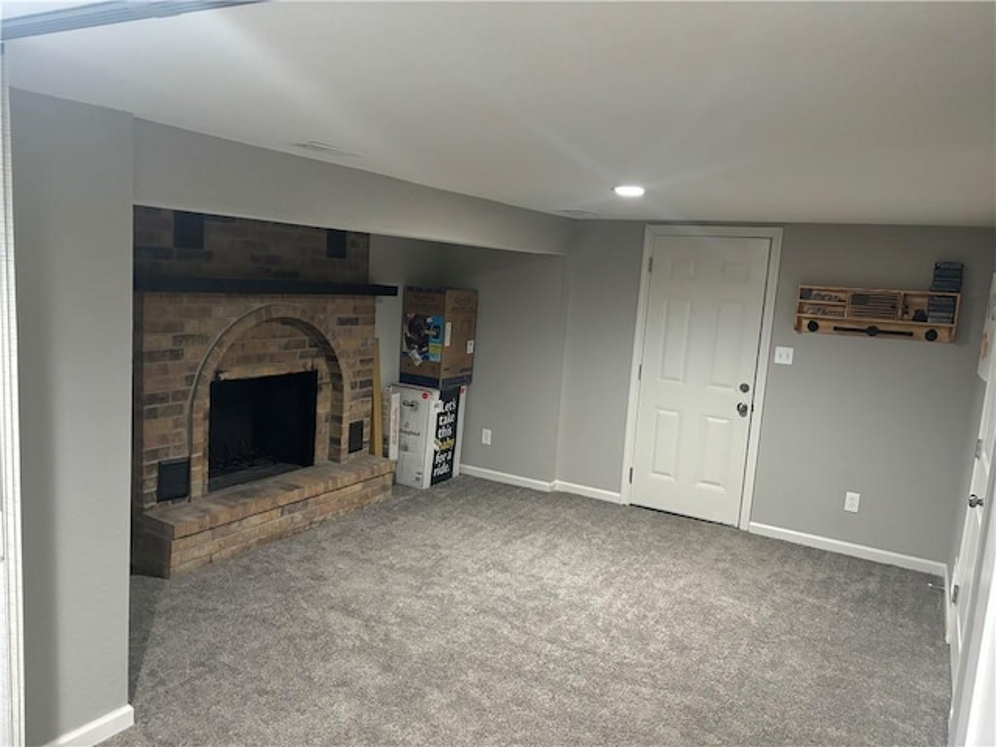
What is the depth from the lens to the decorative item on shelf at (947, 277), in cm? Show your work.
Edges: (931, 277), (963, 277)
Real span across the line of sight ≈ 17.5 cm
Apparent span = 963 - 931 = 32 px
Focal length ≈ 740 px
Distance from the camera = focal length · real span / apparent span = 740 · 17.5 / 32 = 404.7 cm
